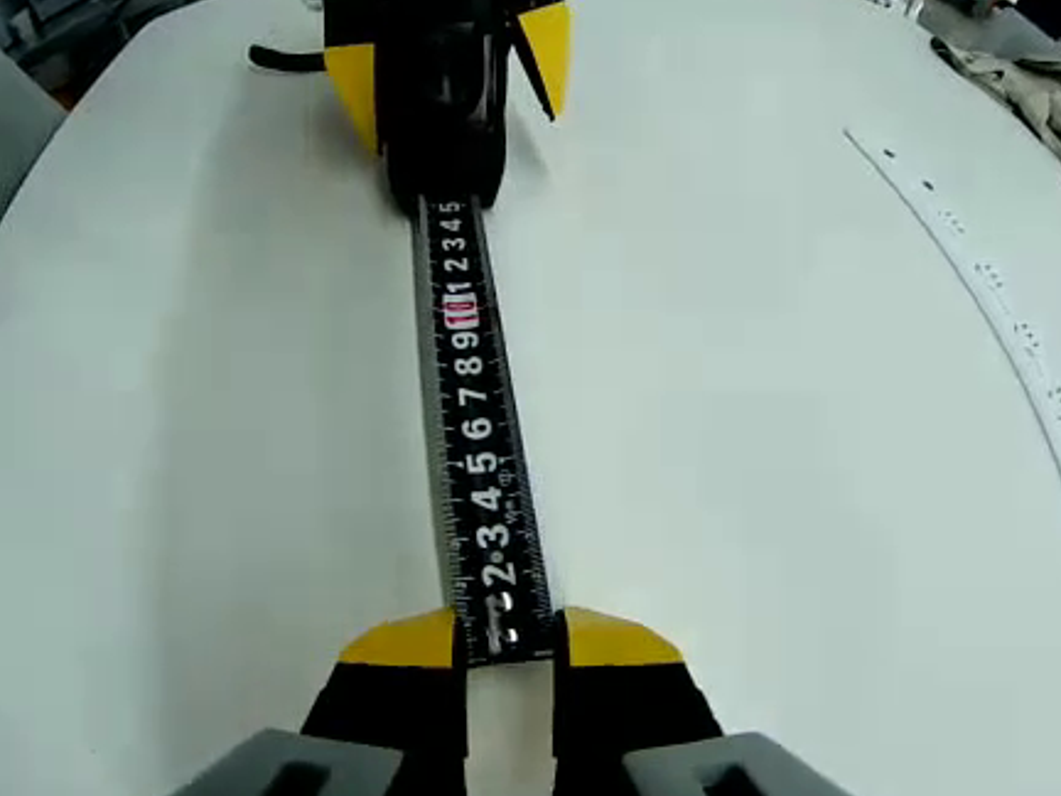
the tape measure @ (497, 578) span across: 0.025 metres
